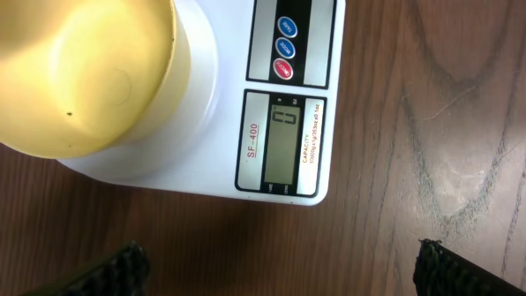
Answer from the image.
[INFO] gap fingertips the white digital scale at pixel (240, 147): 0.109 m
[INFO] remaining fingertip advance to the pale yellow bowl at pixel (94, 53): 0.124 m
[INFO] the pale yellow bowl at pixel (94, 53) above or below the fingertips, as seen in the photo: above
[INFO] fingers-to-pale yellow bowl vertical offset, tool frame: 0.053 m up
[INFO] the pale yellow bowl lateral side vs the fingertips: left
